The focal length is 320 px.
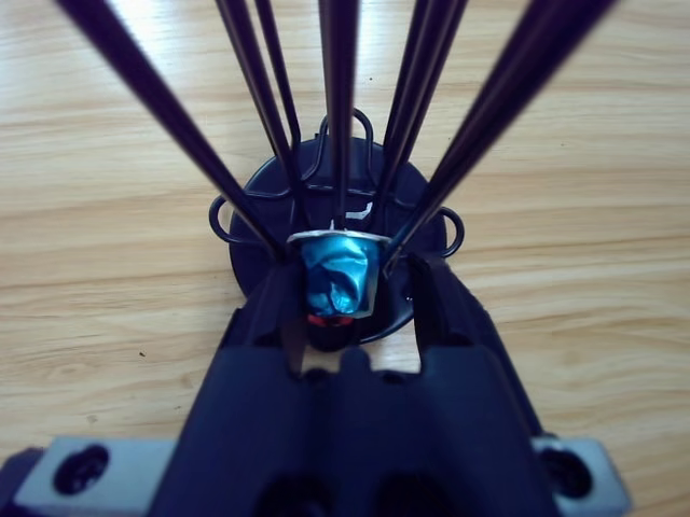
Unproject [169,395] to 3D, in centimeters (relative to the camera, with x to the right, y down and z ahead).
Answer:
(-9.0, 6.0, 15.6)

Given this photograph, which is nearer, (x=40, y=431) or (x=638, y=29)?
(x=40, y=431)

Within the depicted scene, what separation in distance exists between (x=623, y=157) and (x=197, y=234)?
256 mm

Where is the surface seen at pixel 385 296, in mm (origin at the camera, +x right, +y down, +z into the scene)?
(15, 11, 156)

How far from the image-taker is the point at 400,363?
0.168 m

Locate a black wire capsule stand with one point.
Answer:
[341, 162]

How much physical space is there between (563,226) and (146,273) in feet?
0.758

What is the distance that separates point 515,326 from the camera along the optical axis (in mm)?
173

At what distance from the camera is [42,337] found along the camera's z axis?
0.156 m

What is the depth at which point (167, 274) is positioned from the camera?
164mm

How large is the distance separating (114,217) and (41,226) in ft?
0.126

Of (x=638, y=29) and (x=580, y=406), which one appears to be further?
(x=638, y=29)

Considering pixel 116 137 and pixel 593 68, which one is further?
pixel 593 68

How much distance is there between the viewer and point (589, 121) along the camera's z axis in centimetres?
19.7

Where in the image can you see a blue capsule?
(340,275)

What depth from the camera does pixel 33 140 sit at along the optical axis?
0.555 ft

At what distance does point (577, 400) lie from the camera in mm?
170

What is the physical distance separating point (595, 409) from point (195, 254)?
0.748 ft

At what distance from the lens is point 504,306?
0.176 m
